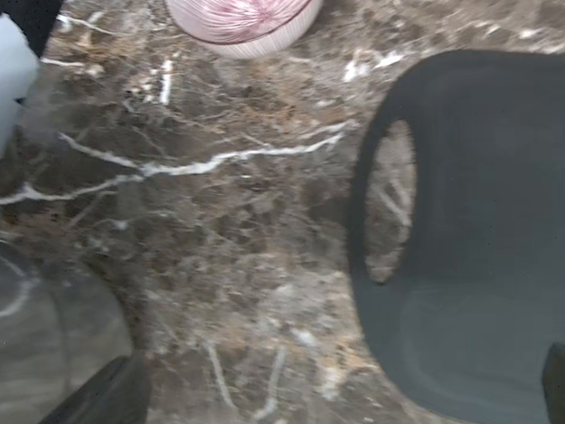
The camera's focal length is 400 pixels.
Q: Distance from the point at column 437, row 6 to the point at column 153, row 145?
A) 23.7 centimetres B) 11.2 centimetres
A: A
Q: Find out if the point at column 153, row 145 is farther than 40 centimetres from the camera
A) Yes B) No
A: B
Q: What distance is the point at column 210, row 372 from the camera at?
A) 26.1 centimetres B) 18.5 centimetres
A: A
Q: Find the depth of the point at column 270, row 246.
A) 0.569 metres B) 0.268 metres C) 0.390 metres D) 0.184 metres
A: B
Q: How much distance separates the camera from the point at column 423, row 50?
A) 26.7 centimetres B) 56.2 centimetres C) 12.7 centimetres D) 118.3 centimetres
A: A
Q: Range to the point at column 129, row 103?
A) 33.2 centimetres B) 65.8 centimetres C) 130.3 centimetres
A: A
